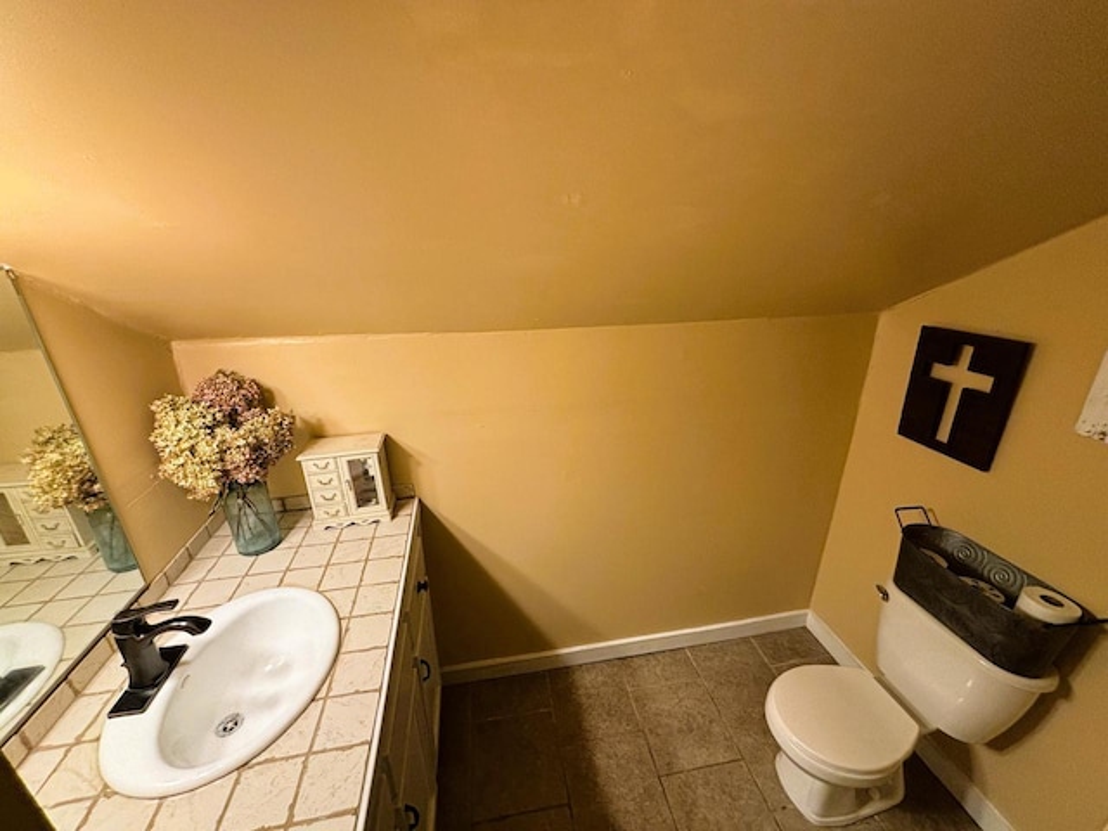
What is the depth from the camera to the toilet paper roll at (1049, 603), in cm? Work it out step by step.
Opposite edges: (1018, 595), (1080, 618)
True size parallel to the image plane ~ 15.6 cm
Size in the image = sqrt((1080 - 1018)**2 + (618 - 595)**2) = 66 px
Focal length ~ 440 px
Distance = focal length * true size / size in the image = 440 * 15.6 / 66 = 104.0 cm
